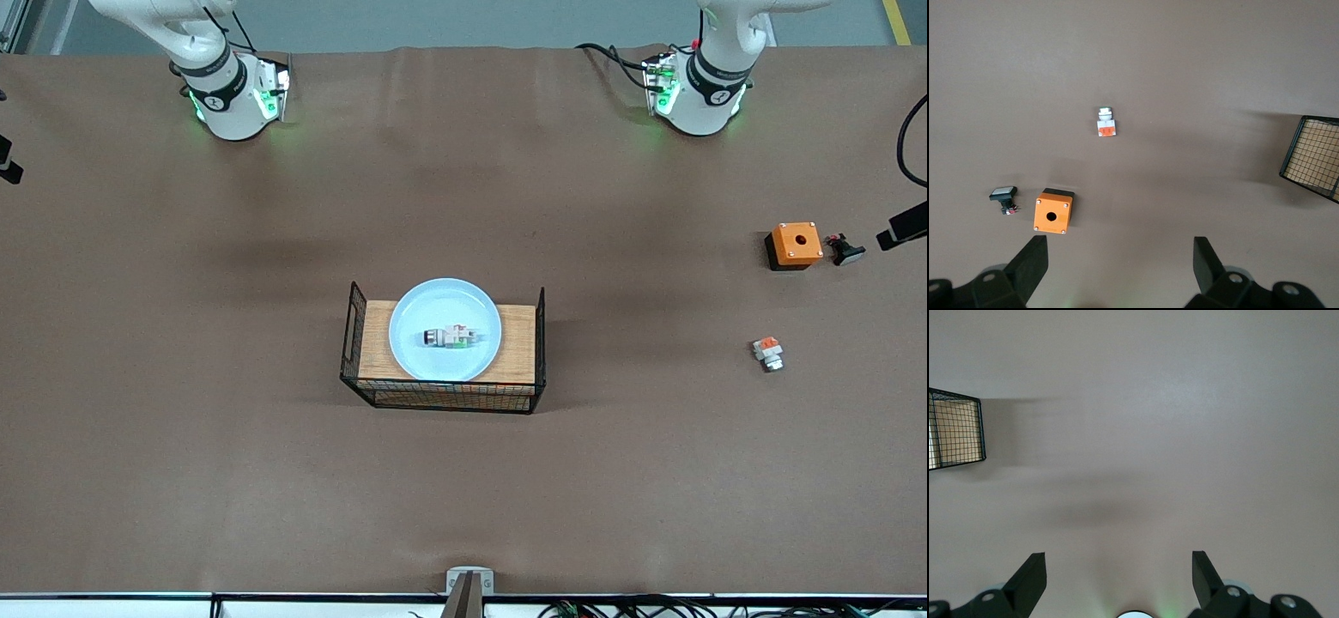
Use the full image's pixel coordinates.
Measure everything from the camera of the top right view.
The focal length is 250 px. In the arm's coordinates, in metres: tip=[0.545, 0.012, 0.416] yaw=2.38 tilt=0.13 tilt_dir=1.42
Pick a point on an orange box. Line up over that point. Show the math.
Orange box: at (1051, 213)
Spot straight below the gripper: (1117, 147)
Error right in the picture ≈ -0.151 m
Error up in the picture ≈ -0.136 m
Picture right, in the arm's axes = (cos(yaw), sin(yaw)) = (cos(2.38), sin(2.38)) = (-0.724, 0.690)
Picture up, in the arm's axes = (-sin(yaw), cos(yaw)) = (-0.690, -0.724)
Move = error right * picture right + error up * picture up = -0.151 * (-0.724, 0.690) + (-0.136) * (-0.690, -0.724) = (0.203, -0.006) m
New position = tip + move = (0.545, 0.012) + (0.203, -0.006) = (0.748, 0.006) m
Distance to move = sqrt(0.203^2 + (-0.006)^2) = 0.203 m
Lined up to begin with (within 0.02 m)? 0.203 >= 0.02, so no
